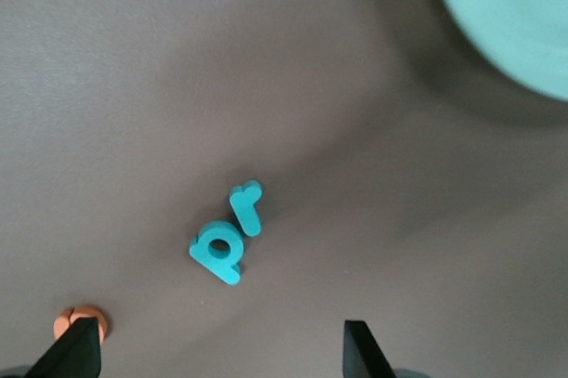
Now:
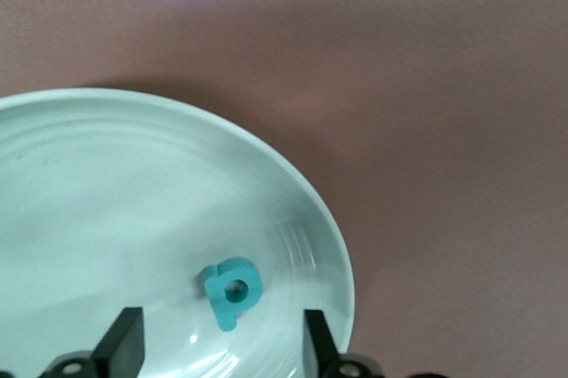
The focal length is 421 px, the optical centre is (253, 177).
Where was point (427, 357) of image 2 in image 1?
out of view
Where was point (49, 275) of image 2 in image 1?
out of view
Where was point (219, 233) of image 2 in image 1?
out of view
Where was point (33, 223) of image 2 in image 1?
out of view
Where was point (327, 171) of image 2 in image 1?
out of view
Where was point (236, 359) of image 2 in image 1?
out of view
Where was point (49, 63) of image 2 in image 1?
out of view
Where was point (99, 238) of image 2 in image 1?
out of view
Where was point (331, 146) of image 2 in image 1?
out of view
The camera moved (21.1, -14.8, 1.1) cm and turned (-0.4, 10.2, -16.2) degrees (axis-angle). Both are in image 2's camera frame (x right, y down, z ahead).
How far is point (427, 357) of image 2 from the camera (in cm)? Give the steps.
In image 1: out of view, so can't triangulate
Depth by eye ≈ 23.0 cm
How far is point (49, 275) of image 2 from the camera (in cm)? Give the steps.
In image 1: out of view, so can't triangulate
Depth by eye ≈ 17.6 cm
